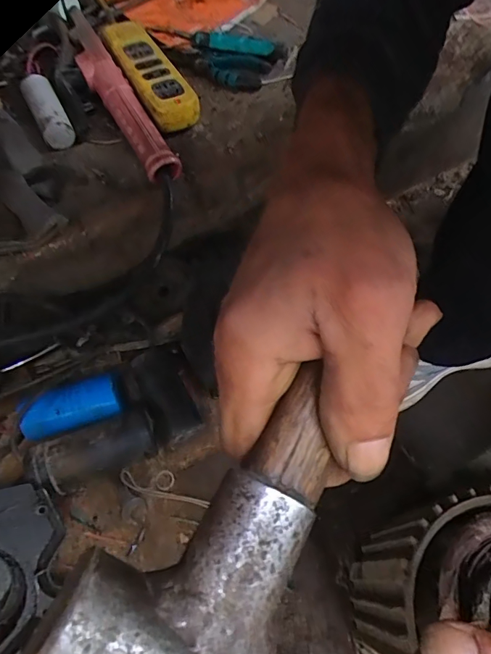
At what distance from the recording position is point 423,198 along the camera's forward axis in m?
0.689

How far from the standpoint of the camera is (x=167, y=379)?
1.569 feet

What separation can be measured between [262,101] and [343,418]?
513 mm

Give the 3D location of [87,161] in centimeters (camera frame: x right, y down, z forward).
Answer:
(-18.7, -19.6, 49.6)

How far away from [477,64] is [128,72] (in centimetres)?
49.8

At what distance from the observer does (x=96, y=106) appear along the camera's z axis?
1.757ft

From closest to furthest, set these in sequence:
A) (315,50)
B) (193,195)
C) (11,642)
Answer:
(315,50), (11,642), (193,195)

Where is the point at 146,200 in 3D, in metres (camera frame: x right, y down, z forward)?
(-0.116, -0.148, 0.491)

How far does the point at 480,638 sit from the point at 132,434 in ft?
1.099

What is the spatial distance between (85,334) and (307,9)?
675 mm

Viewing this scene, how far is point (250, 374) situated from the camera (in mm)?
146

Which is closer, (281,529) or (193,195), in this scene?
(281,529)

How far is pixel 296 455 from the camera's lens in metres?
0.147

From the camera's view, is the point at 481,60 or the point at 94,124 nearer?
the point at 94,124

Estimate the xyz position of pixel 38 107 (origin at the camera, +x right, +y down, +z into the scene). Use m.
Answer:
(-0.240, -0.255, 0.485)

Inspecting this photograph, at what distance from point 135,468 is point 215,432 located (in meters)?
0.096

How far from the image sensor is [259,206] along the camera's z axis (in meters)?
0.530

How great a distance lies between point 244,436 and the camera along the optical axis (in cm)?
15.5

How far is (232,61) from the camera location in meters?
0.560

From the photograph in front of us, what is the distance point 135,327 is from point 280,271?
0.427 metres

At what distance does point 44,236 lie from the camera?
434 millimetres

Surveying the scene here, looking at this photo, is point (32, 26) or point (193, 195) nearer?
point (193, 195)

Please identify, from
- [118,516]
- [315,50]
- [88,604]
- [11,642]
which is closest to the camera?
[88,604]
